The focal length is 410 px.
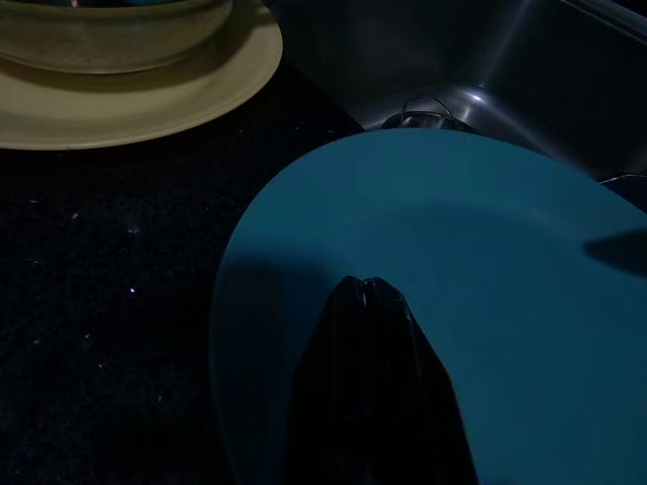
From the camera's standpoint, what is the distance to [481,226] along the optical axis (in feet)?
0.623

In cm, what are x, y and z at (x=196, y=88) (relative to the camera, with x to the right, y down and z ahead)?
(-6.7, -7.6, 20.7)

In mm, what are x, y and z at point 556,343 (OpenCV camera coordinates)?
(85, 39, 151)

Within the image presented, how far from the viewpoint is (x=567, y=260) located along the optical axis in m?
0.183

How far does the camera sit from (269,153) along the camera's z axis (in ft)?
0.687

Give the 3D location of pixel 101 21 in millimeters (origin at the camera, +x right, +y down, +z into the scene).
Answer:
(-88, -84, 158)

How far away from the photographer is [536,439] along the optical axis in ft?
0.407

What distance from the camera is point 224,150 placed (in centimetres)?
20.4

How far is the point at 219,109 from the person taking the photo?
186mm

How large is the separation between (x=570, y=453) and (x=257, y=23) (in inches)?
9.88

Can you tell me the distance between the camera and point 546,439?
124 mm

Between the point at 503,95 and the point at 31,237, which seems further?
the point at 503,95

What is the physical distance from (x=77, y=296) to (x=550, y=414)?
164 mm

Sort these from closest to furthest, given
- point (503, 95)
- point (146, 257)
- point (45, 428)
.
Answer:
point (45, 428)
point (146, 257)
point (503, 95)

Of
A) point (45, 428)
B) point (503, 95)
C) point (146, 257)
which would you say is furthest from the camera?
point (503, 95)

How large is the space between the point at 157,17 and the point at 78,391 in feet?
0.472

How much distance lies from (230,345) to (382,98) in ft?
1.647

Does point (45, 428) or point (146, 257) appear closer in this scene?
point (45, 428)

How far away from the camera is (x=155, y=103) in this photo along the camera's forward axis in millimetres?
195

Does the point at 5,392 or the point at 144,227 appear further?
the point at 144,227

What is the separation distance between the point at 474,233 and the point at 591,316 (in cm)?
5.6

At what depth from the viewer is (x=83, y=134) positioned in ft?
0.538
